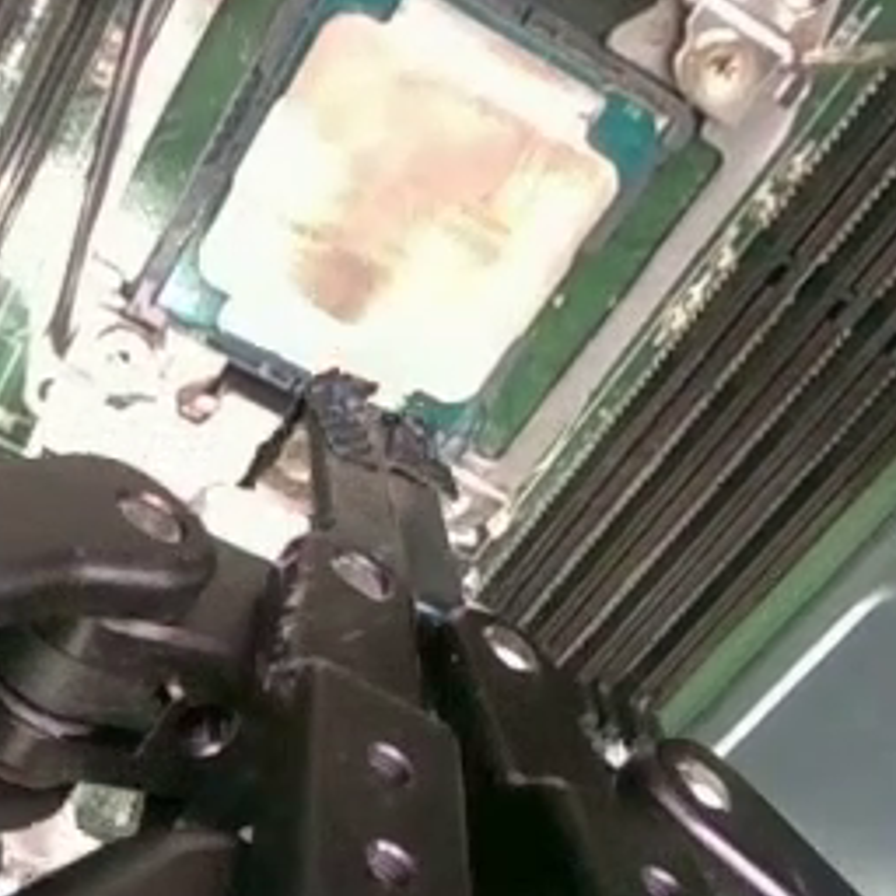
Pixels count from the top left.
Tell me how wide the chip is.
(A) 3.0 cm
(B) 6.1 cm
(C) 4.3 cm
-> C
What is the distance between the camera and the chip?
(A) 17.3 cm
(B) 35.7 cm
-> A
